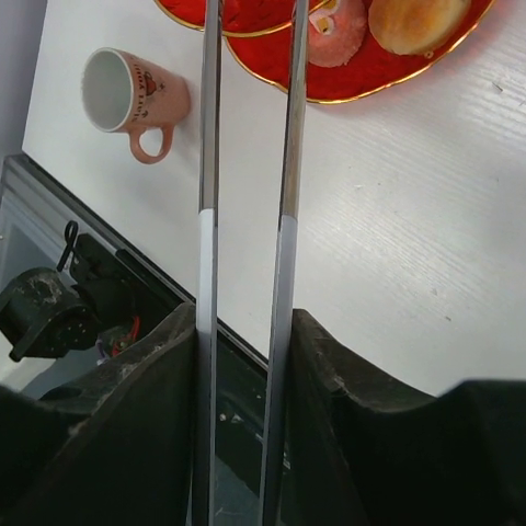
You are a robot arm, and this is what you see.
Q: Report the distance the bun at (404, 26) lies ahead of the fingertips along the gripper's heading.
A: 20.5 centimeters
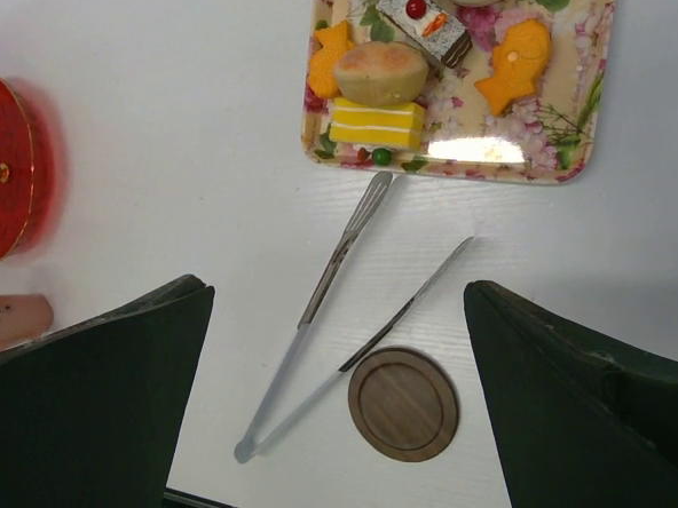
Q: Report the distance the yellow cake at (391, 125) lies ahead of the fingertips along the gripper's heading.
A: 18.3 centimeters
